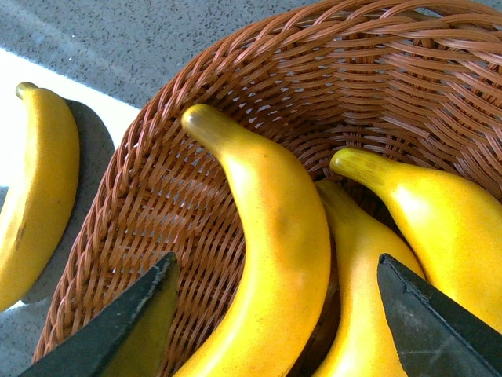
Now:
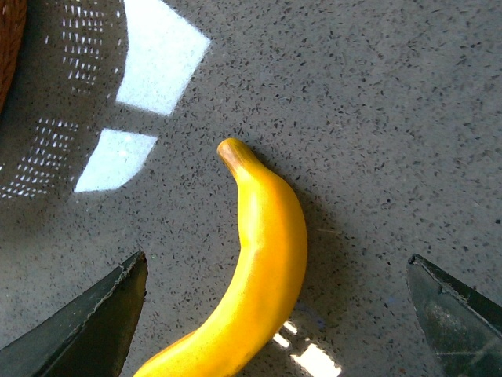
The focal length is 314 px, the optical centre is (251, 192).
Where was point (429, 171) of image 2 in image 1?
[135, 52]
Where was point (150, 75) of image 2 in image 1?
out of view
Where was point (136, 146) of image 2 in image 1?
out of view
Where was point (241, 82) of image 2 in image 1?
[28, 48]
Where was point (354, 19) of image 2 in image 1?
out of view
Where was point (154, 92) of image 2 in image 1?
out of view
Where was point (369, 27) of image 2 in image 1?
out of view
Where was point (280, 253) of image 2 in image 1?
[36, 122]
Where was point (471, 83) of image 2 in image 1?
out of view
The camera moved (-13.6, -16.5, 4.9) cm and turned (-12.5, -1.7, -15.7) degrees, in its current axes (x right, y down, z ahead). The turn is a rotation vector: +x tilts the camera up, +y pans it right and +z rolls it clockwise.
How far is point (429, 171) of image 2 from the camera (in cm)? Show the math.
Same point in image 1: (135, 52)
Lens distortion: small
With the camera's turn undone = (135, 52) rotated by (12.5, 1.7, 15.7) degrees = (187, -68)
Parallax in x = 187 - 429 = -242 px
Pixels from centre = 187 - 251 = -64 px
Depth = (focal length × move right - pixels from centre × move ahead) / parallax = (314 × (-13.6) - (-64) × 4.9) / (-242) = (-4270.4 - (-313.6)) / (-242) = -3956.8 / (-242) = 16.4 cm
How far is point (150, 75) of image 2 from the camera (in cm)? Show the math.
Same point in image 1: out of view, so can't triangulate
Estimated depth ≈ 21.6 cm
